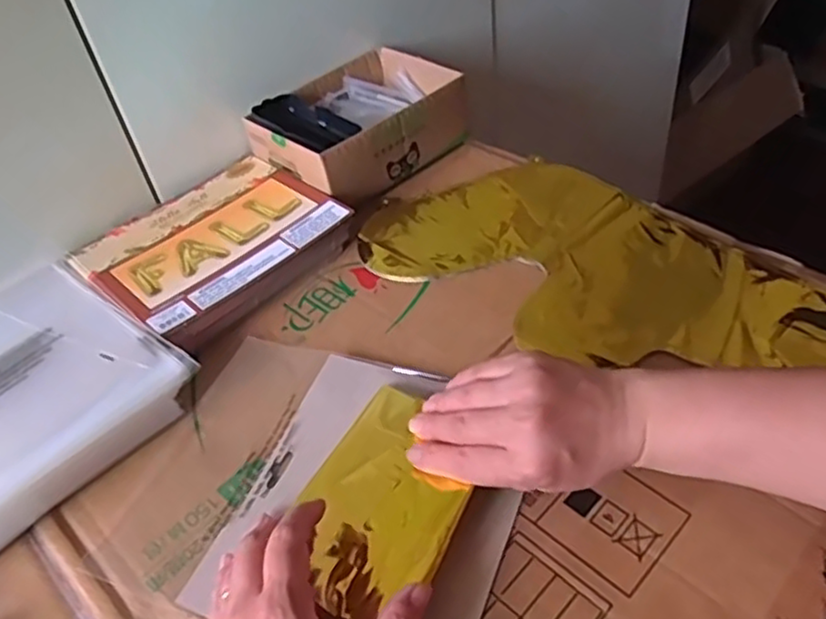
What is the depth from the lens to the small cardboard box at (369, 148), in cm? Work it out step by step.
Edges: (281, 166), (459, 71)
Real span parallel to the image plane ≈ 20.3 cm
Span in pixels = sqrt((459 - 281)^2 + (166 - 71)^2) = 202 px
Focal length ≈ 700 px
Distance = focal length * real span / span in pixels = 700 * 20.3 / 202 = 70.3 cm
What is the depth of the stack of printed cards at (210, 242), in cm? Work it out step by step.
Edges: (68, 258), (353, 210)
Real span parallel to the image plane ≈ 25.0 cm
Span in pixels = sqrt((353 - 68)^2 + (258 - 210)^2) = 289 px
Distance = focal length * real span / span in pixels = 700 * 25.0 / 289 = 60.6 cm
